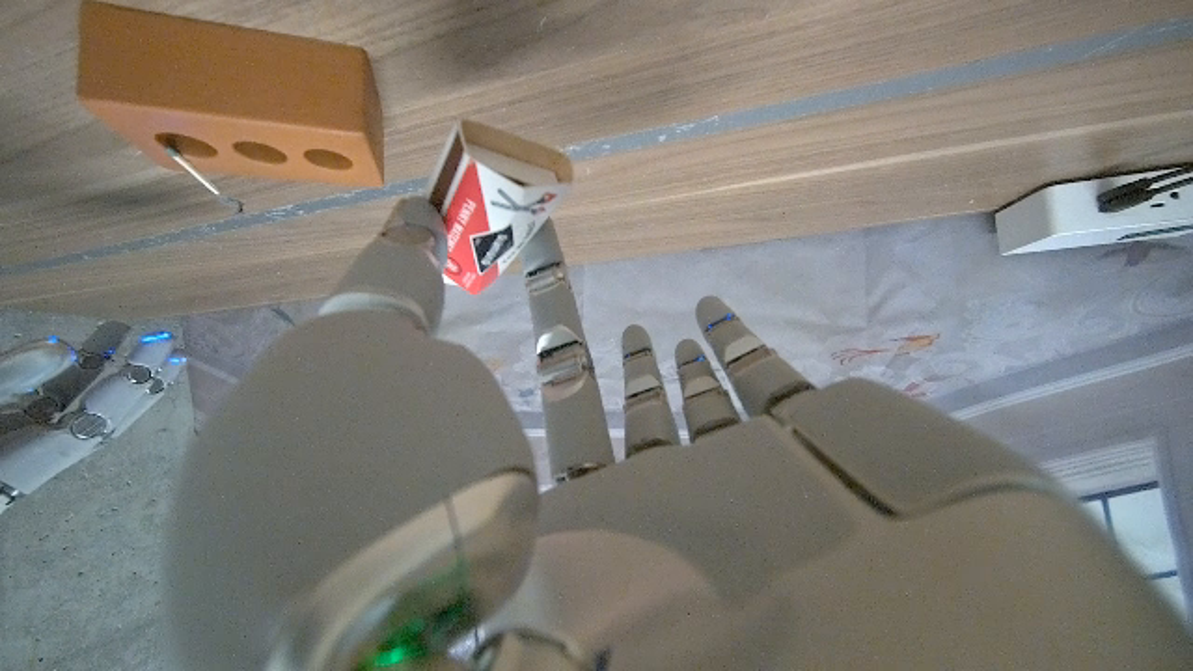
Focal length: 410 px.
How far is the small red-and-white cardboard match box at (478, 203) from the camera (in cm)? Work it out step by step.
Actual size ≈ 3.3 cm
Edge pixels: (434, 181), (535, 232)
Apparent size = √((535 - 434)² + (232 - 181)²) = 113 px
Depth = focal length × actual size / apparent size = 410 × 3.3 / 113 = 12.0 cm
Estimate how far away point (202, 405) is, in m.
0.759
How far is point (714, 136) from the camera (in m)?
0.277
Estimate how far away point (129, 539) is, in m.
0.742
